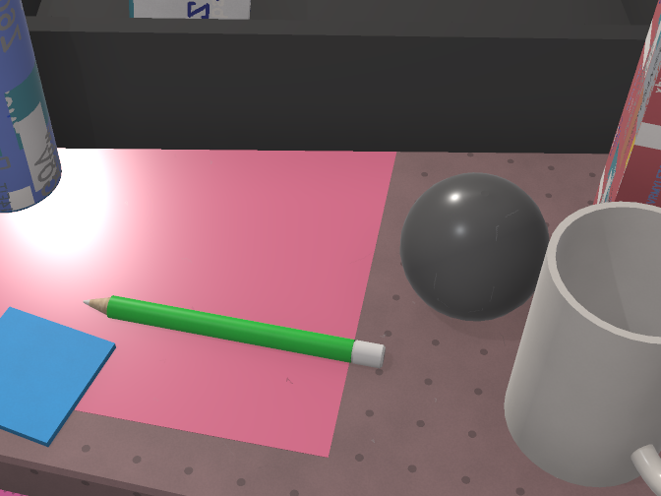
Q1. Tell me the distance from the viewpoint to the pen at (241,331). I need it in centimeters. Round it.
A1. 42 centimetres

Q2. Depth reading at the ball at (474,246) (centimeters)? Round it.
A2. 40 centimetres

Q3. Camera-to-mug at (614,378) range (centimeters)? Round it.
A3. 33 centimetres

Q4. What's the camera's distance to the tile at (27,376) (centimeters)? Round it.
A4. 41 centimetres

